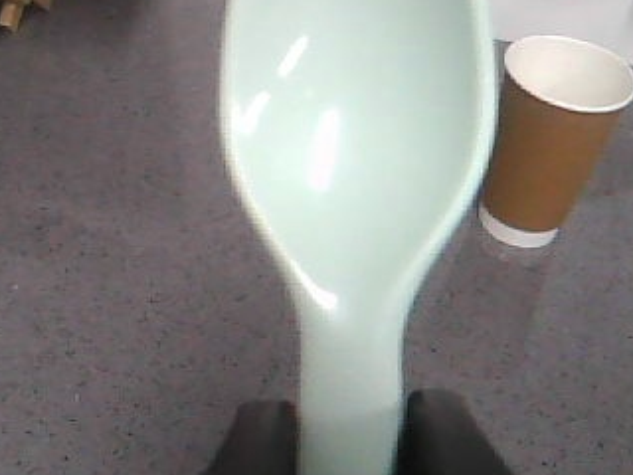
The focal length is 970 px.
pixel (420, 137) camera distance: 13.7 cm
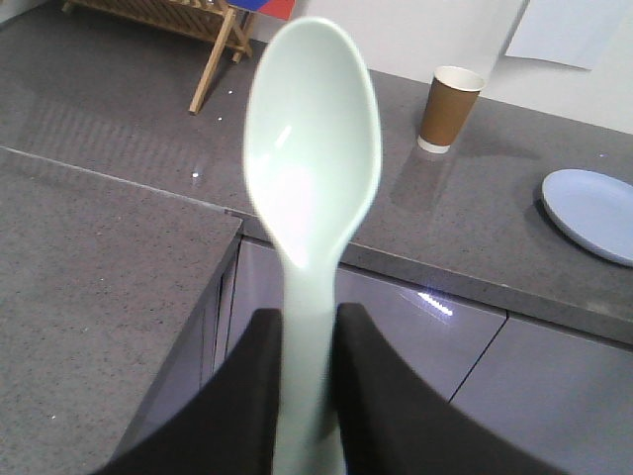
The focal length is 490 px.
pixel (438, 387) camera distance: 82.6 cm
